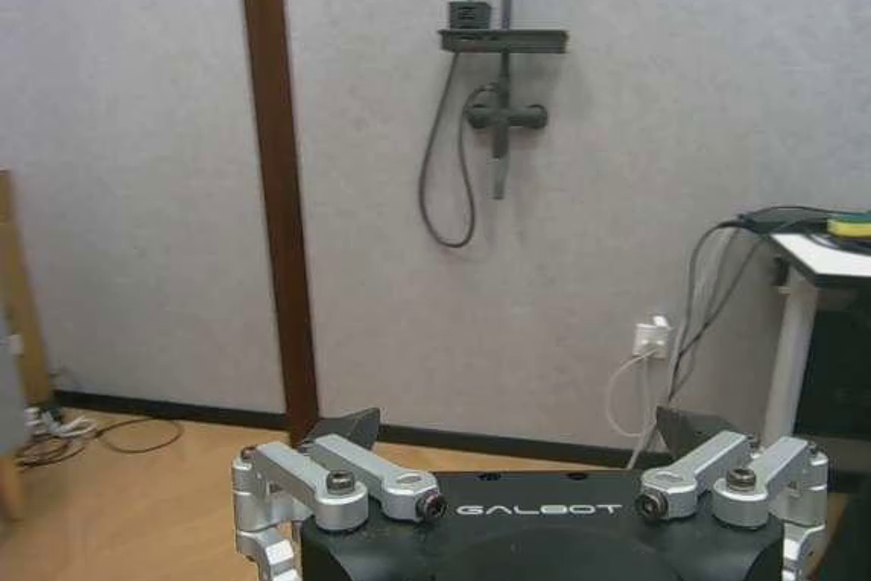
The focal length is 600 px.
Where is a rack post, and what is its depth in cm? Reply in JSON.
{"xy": [274, 169], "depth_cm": 73.4}
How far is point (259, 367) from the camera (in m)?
1.771
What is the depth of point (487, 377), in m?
1.655
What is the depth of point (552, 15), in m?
1.359
